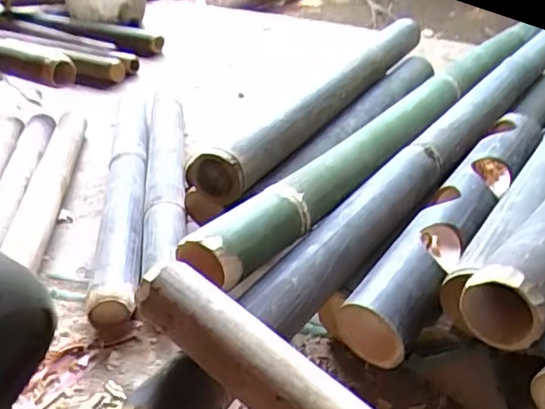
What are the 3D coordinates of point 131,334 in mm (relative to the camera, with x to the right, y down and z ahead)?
(-170, 156, 698)

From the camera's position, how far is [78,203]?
95.1 centimetres

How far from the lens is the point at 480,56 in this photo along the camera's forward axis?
1.116 meters

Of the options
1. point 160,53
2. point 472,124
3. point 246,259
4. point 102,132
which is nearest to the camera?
point 246,259

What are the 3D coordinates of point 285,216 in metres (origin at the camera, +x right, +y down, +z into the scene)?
(0.013, 0.013, 0.613)

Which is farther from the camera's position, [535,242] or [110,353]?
[110,353]

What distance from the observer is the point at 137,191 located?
2.984ft

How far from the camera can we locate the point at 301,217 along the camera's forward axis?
626mm

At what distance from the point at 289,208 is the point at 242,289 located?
0.340ft

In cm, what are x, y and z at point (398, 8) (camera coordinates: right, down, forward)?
(54.3, -84.5, 249.9)

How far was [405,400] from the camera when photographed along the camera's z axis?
0.621m

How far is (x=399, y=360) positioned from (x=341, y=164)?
26.1cm

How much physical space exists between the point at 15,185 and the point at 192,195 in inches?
12.76

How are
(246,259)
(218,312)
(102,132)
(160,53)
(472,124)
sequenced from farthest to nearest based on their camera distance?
(160,53), (102,132), (472,124), (246,259), (218,312)

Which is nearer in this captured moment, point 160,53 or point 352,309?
point 352,309

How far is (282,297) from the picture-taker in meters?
0.562

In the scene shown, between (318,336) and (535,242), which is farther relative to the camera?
(318,336)

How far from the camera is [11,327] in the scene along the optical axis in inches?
15.36

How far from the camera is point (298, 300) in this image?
1.845 ft

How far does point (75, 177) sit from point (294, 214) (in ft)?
1.842

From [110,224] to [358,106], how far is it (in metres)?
0.478

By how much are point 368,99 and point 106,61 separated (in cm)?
63.0

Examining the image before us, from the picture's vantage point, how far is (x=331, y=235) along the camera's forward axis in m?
0.633
